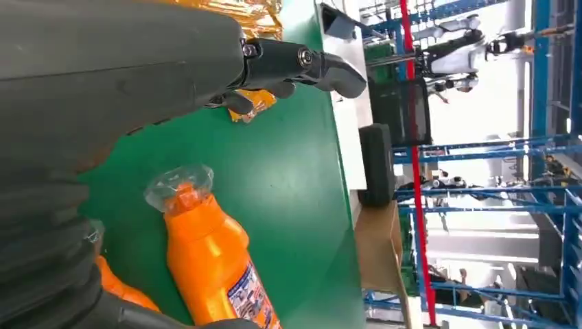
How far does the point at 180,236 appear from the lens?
26.4cm

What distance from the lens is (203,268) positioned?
10.42 inches

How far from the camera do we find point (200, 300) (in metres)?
0.273

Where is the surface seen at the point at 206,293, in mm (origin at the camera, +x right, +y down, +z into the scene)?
(-82, 118, 270)

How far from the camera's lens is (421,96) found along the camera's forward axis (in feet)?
6.447

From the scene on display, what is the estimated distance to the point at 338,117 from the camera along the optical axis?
82.3cm

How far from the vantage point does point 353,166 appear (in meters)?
0.859

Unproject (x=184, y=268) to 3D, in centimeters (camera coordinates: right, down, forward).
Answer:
(-10.1, 9.4, 26.6)

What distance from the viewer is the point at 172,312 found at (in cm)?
28.3

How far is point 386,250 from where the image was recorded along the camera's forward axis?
0.862 m

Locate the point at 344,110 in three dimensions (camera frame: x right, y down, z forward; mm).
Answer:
(138, -158, 829)

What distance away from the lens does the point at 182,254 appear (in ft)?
0.871
